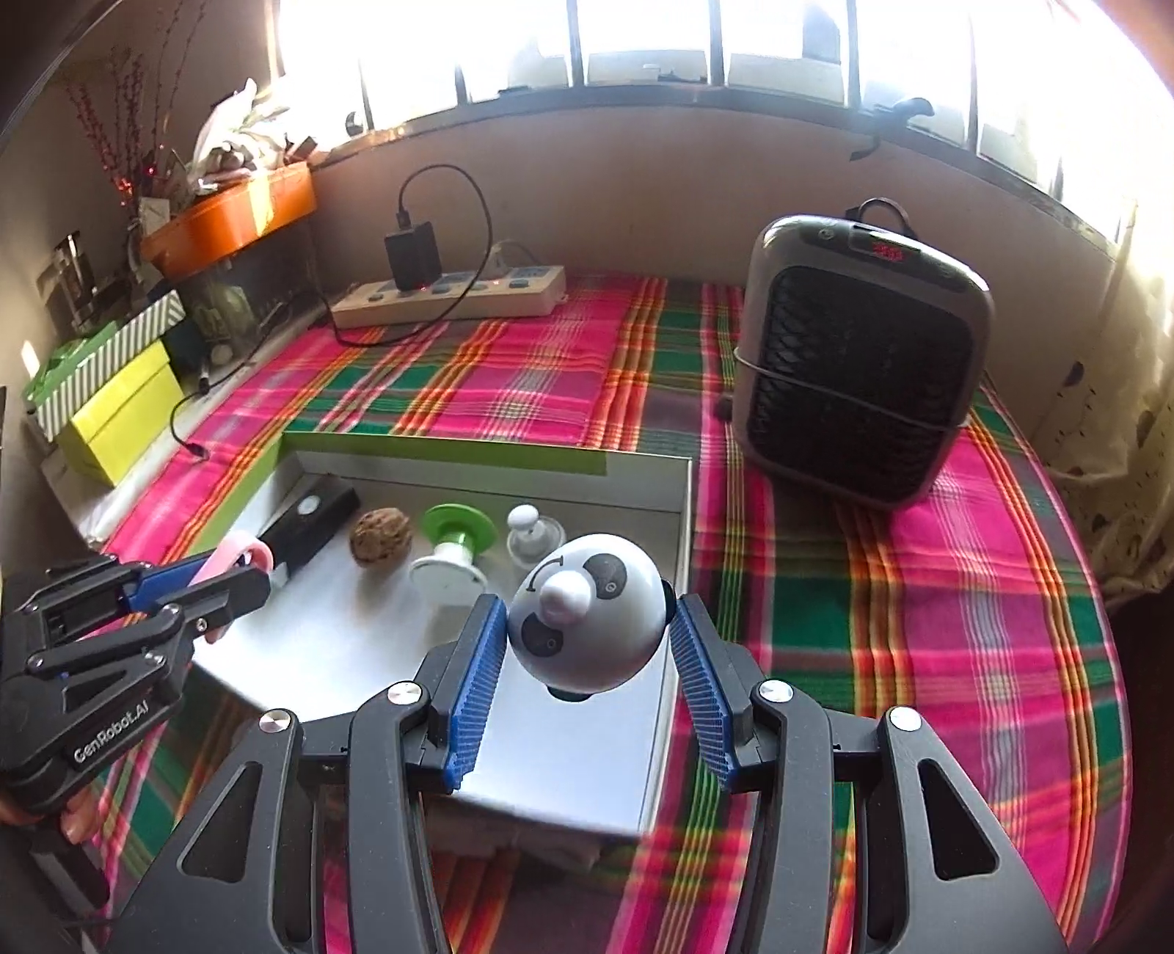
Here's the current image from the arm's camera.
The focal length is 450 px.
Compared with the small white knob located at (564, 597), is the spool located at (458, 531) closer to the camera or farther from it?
farther

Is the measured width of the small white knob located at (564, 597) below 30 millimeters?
yep

